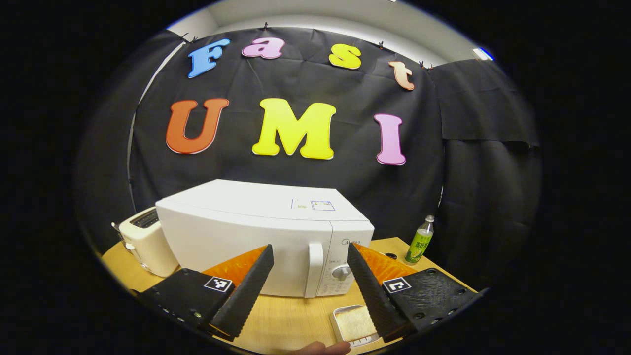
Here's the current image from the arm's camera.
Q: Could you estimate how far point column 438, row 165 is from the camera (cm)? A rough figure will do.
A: 74 cm or so.
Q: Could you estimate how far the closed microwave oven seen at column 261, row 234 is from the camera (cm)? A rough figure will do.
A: 22 cm or so.
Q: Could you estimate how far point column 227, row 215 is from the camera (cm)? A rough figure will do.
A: 22 cm or so.
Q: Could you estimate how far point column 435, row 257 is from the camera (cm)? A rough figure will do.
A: 66 cm or so.
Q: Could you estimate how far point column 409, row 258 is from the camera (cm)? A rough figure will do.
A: 40 cm or so.
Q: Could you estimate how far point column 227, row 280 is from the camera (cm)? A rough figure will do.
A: 7 cm or so.
